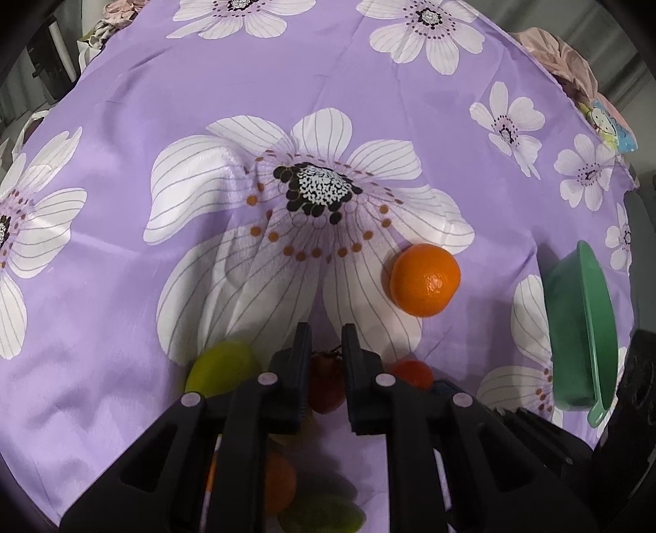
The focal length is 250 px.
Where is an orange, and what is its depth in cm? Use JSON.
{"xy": [425, 280], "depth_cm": 12.9}
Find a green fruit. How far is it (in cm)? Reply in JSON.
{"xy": [221, 367], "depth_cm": 9.0}
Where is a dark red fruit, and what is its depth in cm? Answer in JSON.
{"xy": [325, 383], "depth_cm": 10.8}
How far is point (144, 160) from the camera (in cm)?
13.5
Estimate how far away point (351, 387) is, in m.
0.079
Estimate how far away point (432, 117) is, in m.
0.277
